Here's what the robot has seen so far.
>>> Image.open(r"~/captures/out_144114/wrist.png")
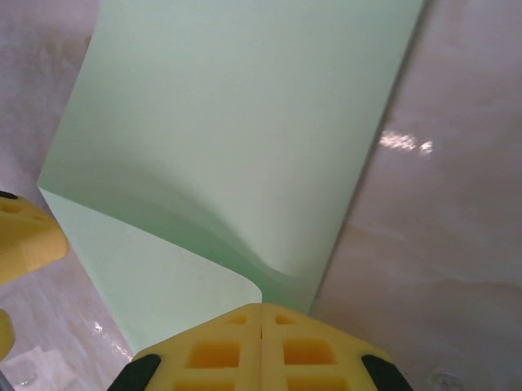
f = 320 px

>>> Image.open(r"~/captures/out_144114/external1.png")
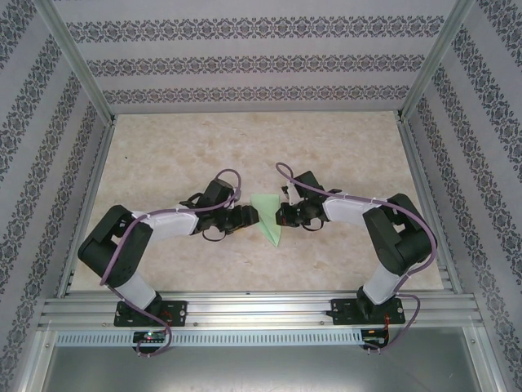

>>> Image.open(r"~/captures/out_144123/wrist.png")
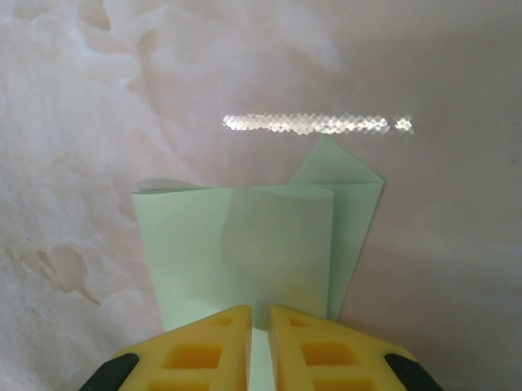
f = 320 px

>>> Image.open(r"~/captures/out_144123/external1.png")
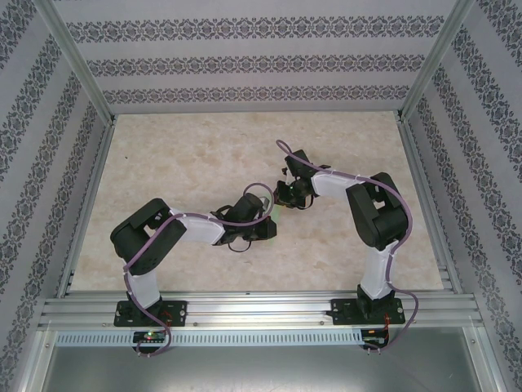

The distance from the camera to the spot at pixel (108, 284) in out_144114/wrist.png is 160 mm.
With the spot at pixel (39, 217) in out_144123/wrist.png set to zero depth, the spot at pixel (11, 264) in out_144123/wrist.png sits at 29 mm.
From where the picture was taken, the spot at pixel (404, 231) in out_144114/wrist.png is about 82 mm away.
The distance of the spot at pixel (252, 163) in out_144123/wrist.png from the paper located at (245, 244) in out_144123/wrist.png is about 24 mm.
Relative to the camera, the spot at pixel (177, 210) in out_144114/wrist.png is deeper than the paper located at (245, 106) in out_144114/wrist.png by 24 mm.
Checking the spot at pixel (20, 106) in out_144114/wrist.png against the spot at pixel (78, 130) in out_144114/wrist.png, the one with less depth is the spot at pixel (78, 130) in out_144114/wrist.png.
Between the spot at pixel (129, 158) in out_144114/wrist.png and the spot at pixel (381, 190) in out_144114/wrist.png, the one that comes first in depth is the spot at pixel (381, 190) in out_144114/wrist.png.
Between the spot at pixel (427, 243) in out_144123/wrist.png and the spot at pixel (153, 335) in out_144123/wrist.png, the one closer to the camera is the spot at pixel (427, 243) in out_144123/wrist.png.
